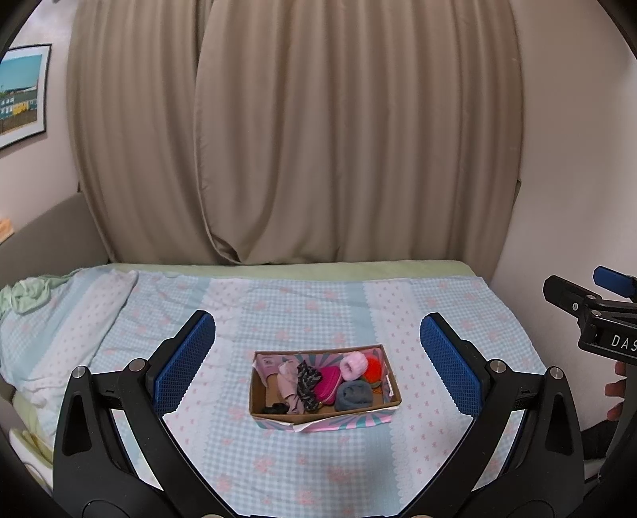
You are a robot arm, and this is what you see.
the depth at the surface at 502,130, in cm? Looks like 65.9 cm.
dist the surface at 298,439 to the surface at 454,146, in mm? Best guess: 1014 mm.
